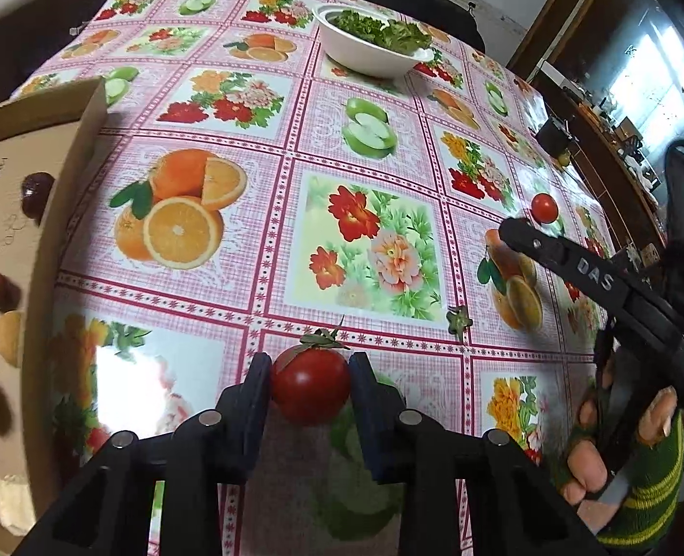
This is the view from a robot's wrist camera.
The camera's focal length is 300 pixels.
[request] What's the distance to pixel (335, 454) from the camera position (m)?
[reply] 0.120
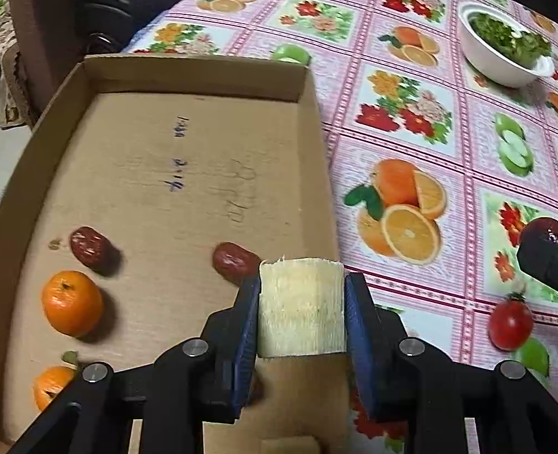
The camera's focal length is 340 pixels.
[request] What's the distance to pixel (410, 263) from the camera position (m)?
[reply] 0.216
